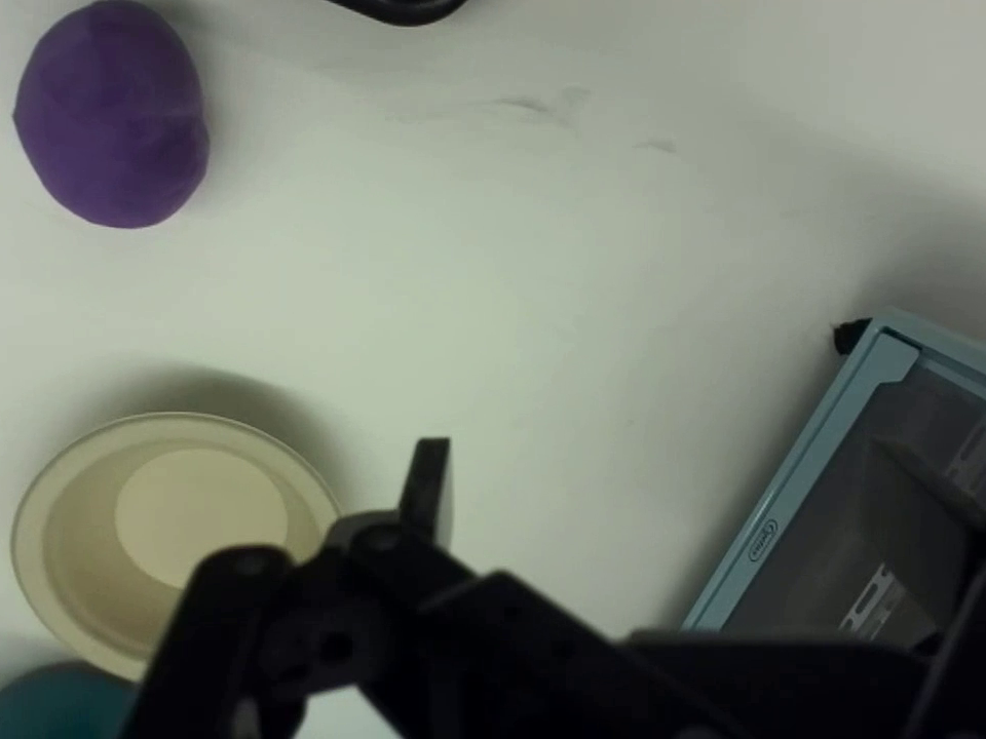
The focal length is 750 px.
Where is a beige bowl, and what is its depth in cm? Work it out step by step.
Pixel: (178, 485)
Edges: (35, 610), (276, 440)
Apparent size = √((276 − 35)² + (610 − 440)²) = 295 px
Physical size ≈ 15.2 cm
Distance = focal length × physical size ÷ apparent size = 750 × 15.2 ÷ 295 = 38.6 cm
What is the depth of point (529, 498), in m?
0.434
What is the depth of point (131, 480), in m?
0.396
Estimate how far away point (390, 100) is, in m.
0.348
